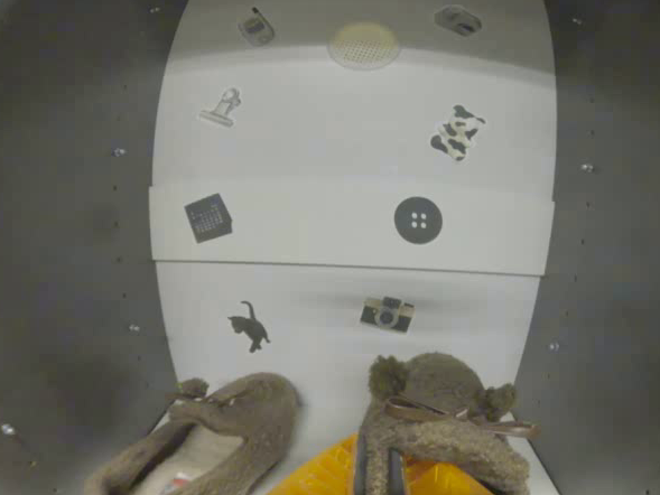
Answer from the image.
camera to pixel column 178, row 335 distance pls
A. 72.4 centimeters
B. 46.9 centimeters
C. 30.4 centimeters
C
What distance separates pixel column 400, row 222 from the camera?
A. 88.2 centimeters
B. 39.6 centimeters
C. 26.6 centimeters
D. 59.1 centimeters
C
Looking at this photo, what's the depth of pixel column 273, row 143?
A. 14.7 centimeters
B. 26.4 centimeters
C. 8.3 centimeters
B
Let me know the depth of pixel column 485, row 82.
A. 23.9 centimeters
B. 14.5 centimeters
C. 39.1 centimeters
A
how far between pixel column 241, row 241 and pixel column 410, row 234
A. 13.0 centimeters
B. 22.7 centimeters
A
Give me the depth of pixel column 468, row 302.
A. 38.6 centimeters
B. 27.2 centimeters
B
